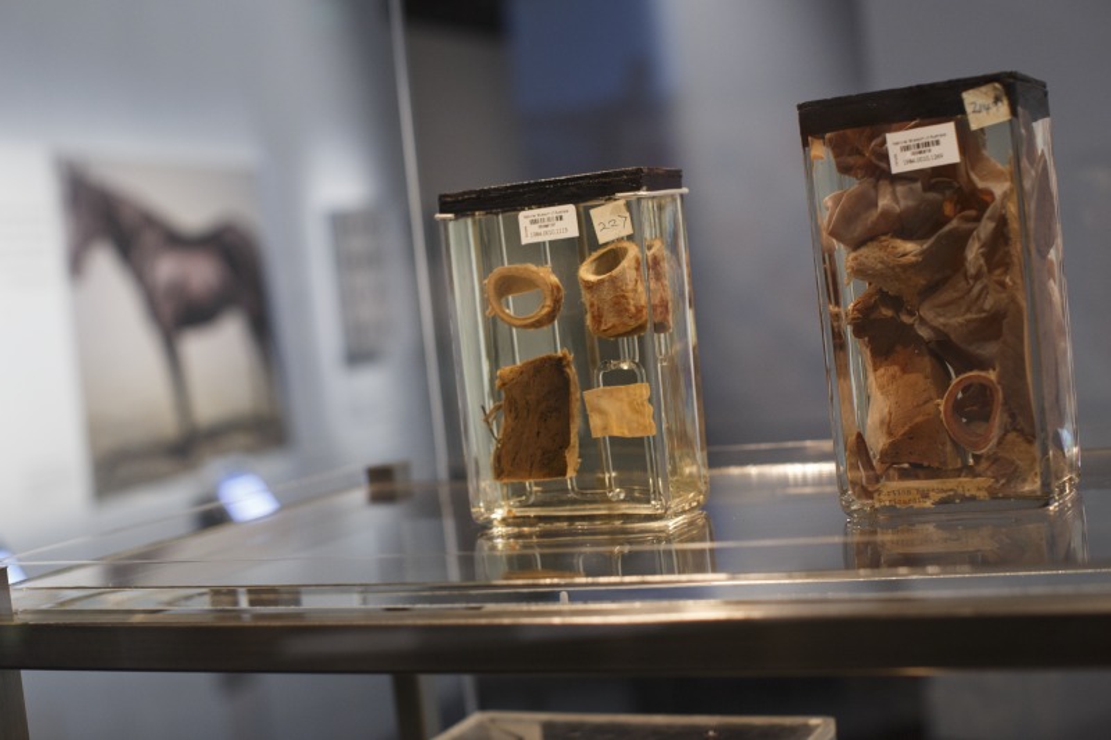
Tell me which of the spot at (175, 129) and the small glass specimen jar at (940, 293) sits nearer to the lens. The small glass specimen jar at (940, 293).
Compute the depth of the ring-shaped tissue specimen at (614, 292) in camera coordinates. Measure in centimeters. No need to be exact. Around 109 cm.
From the viewpoint of this shot, is the pale tissue fragment under 200 cm away? Yes.
How far does the black jar lid at (918, 103) lie from the point of view of this shot, in centimeters? No need to be exact. Around 102 cm.
What depth would a depth sensor at the camera report for the flat brown tissue specimen at (901, 386), in centimeters? No need to be exact. Around 104 cm.
Report the depth value at the spot at (270, 625). Measure in centimeters. No need to be exact. Around 100 cm.
Is the spot at (786, 72) further away from the camera than the spot at (496, 243)? Yes.
